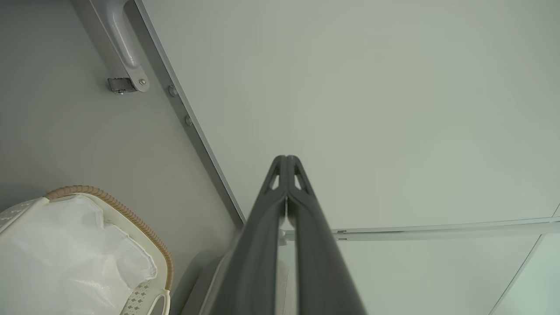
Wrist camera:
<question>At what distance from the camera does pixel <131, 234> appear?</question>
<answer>38.1 cm.</answer>
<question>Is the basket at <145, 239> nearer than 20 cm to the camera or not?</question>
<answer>No.</answer>
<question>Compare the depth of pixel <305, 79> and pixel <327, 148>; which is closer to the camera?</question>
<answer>Pixel <305, 79>.</answer>
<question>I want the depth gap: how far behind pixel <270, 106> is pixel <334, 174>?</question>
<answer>9.3 cm.</answer>
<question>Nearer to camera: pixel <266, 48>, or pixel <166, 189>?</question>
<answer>Pixel <266, 48>.</answer>
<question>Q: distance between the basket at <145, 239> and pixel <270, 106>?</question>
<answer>43.2 cm.</answer>
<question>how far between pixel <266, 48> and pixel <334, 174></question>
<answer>43.5 cm.</answer>
